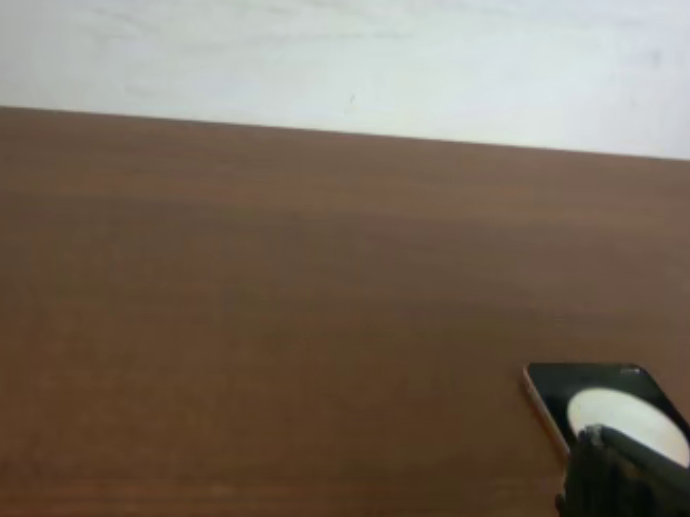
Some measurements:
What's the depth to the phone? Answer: about 14.0 inches
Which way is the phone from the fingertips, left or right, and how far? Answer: 6.7 inches right
